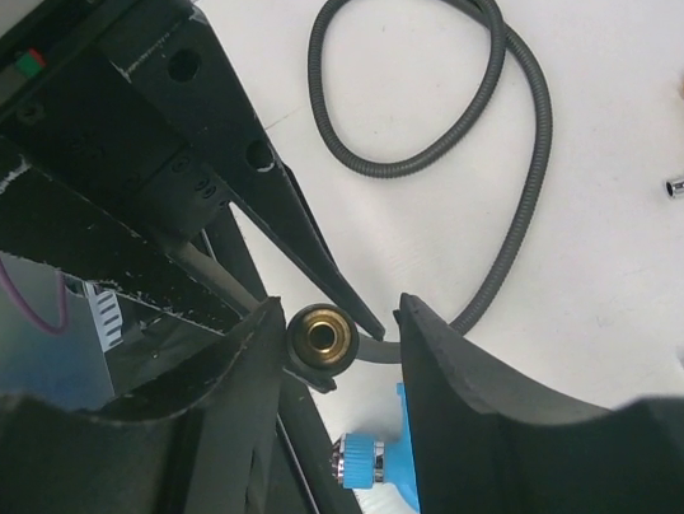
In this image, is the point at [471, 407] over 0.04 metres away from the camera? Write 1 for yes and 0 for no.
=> 1
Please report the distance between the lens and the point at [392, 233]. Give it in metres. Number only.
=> 0.43
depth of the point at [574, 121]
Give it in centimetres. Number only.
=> 42
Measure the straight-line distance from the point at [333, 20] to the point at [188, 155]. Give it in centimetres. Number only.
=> 42
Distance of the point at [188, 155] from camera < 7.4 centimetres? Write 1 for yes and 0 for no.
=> 0
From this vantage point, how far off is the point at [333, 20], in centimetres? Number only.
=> 51
